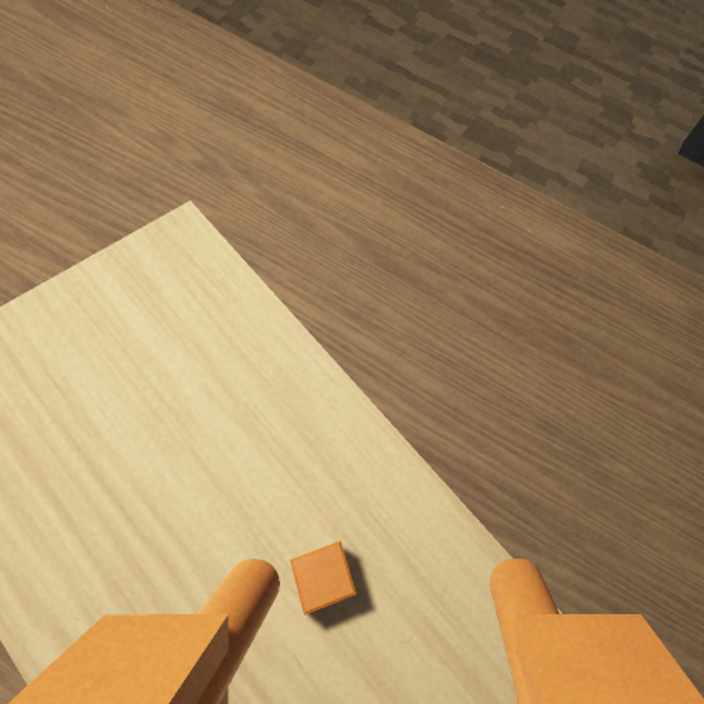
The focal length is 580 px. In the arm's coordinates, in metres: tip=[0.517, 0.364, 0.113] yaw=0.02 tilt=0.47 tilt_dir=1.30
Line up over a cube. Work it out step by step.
Cube: at (322, 577)
Going straight down, the gripper lands at: (356, 593)
Error right in the picture ≈ -0.018 m
Error up in the picture ≈ 0.006 m
Picture right, in the arm's axes = (cos(yaw), sin(yaw)) = (cos(0.02), sin(0.02)) = (1.000, 0.020)
Picture up, in the arm's axes = (-sin(yaw), cos(yaw)) = (-0.020, 1.000)
Move = error right × picture right + error up × picture up = -0.018 × (1.000, 0.020) + 0.006 × (-0.020, 1.000) = (-0.018, 0.006) m
Goal = tip + move = (0.517, 0.364) + (-0.018, 0.006) = (0.499, 0.370) m
Length of the move = √((-0.018)² + 0.006²) = 0.019 m
Lined up to begin with (within 0.02 m)? 0.019 < 0.02, so yes
